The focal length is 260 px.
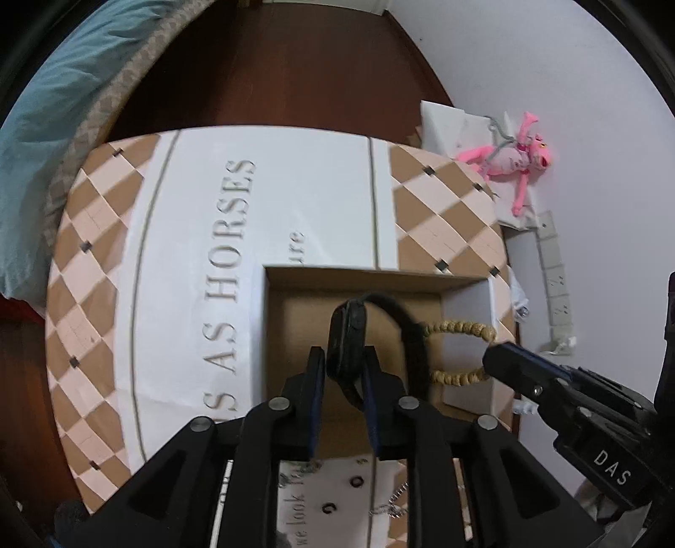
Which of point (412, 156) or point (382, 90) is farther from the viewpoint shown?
point (382, 90)

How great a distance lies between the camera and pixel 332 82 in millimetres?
845

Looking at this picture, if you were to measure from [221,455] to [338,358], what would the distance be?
6.0cm

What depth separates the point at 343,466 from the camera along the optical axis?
0.649 ft

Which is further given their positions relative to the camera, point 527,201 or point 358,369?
point 527,201

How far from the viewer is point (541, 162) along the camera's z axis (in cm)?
49.1

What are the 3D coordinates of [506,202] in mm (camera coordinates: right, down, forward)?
(526, -262, 657)

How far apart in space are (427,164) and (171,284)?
308mm

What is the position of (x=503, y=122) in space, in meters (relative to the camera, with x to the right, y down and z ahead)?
(0.562, -0.559, 0.612)

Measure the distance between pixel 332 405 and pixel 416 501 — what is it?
0.175m

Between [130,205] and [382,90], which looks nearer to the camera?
[130,205]

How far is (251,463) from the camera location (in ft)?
0.172

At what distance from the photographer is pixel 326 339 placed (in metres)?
0.215

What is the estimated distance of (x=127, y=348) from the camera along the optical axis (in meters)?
0.170

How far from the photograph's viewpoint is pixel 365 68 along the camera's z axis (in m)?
0.918

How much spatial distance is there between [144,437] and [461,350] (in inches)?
12.16

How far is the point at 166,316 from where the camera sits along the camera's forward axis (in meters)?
0.186

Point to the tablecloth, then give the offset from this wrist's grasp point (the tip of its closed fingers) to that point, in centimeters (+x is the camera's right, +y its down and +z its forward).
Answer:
(295, 202), offset (-4.0, -11.3, 10.2)
